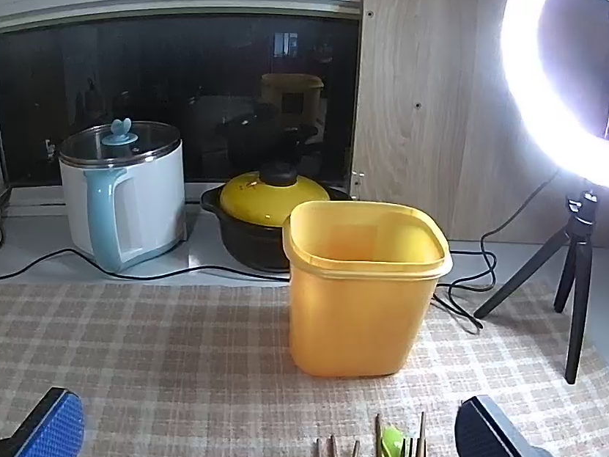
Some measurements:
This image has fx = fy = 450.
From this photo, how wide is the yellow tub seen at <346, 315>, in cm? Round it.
12 centimetres
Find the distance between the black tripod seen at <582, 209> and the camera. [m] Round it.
0.38 metres
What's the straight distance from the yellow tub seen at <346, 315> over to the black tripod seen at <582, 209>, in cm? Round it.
28 centimetres
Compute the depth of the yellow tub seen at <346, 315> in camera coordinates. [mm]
376 millimetres
